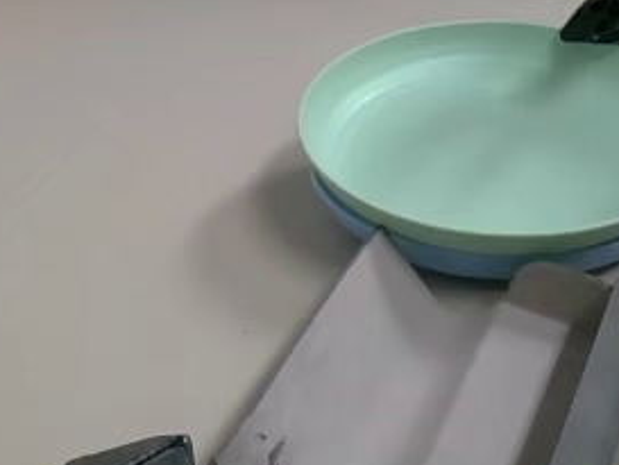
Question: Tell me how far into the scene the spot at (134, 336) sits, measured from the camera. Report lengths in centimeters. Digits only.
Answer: 37

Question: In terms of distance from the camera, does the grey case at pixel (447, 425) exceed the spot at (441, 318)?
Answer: Nope

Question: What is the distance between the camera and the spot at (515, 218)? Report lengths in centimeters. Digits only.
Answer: 41

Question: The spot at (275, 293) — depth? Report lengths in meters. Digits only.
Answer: 0.39

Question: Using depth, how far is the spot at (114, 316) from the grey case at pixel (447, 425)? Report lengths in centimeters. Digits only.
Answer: 16

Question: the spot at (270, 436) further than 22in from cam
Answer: Nope

